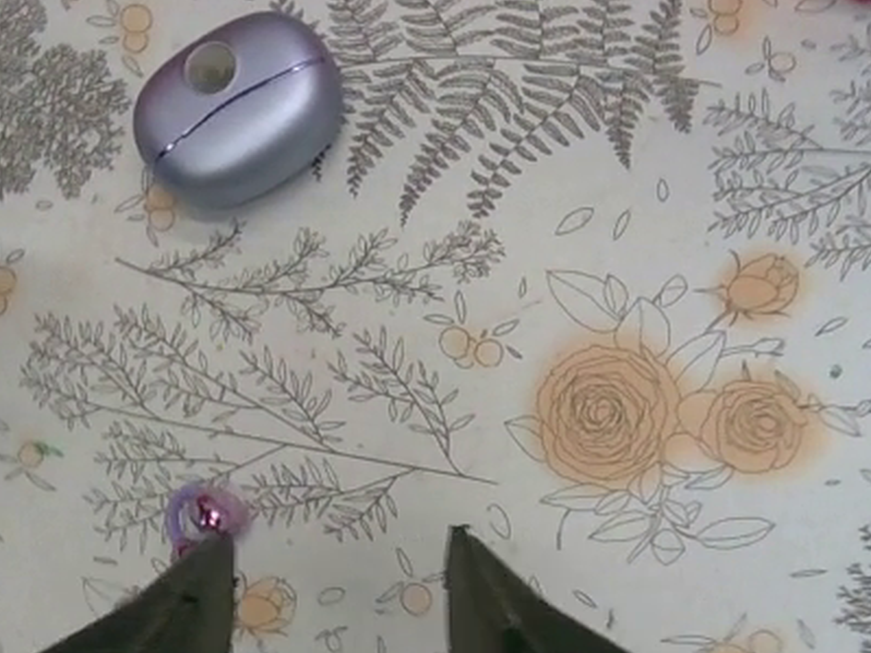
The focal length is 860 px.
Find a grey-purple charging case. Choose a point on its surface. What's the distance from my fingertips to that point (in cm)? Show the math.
Where the fingertips would meet: pixel (339, 557), depth ≈ 14.9 cm
Grey-purple charging case: pixel (239, 110), depth ≈ 24.2 cm
Forward = object depth - fingertip depth = 24.2 - 14.9 = 9.3 cm
Right of the fingertips ≈ -2.9 cm
Down from the fingertips ≈ -11.4 cm
Total distance = sqrt(forward^2 + right^2 + down^2) = sqrt(9.3^2 + (-2.9)^2 + (-11.4)^2) = 15.0 cm
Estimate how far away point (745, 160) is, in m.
0.245
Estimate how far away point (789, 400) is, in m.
0.240
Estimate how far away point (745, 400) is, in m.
0.242
